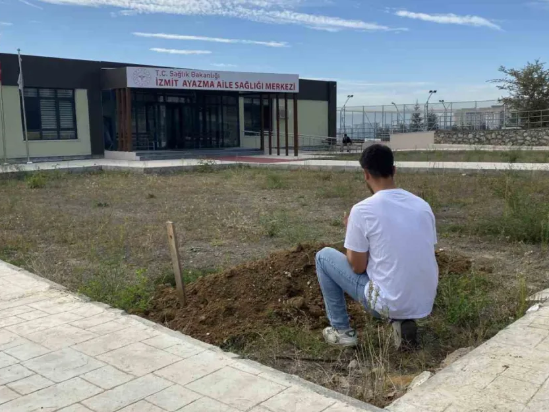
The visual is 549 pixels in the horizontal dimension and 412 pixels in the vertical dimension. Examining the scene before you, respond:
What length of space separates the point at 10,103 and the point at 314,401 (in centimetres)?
2242

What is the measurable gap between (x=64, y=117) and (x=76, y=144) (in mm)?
1197

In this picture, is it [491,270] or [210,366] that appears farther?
[491,270]

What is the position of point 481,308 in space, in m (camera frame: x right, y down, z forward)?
(1.60, 0.79, 4.30)

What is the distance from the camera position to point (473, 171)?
14784mm

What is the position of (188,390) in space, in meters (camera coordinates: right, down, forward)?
(-0.47, 1.01, 3.13)

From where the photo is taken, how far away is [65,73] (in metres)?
23.3

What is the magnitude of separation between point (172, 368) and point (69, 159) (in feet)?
71.0

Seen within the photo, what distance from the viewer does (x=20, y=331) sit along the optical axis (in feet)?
13.9

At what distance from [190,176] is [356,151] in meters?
14.3

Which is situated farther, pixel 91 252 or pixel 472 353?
pixel 91 252

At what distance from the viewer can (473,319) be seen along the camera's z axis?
415 centimetres

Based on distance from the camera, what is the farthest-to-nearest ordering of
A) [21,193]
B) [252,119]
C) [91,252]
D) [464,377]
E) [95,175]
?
[252,119] > [95,175] > [21,193] > [91,252] > [464,377]

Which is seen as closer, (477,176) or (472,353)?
(472,353)

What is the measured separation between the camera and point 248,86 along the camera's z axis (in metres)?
24.8

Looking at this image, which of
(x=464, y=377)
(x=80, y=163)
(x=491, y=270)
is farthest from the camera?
(x=80, y=163)

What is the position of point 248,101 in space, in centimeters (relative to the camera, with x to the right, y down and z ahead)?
(-137, -548, 2972)

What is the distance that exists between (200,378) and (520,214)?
5498 mm

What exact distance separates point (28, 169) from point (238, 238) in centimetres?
1257

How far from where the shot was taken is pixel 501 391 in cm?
291

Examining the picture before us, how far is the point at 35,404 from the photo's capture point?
120 inches

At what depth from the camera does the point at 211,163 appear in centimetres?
1961

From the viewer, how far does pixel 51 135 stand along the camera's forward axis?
76.3ft
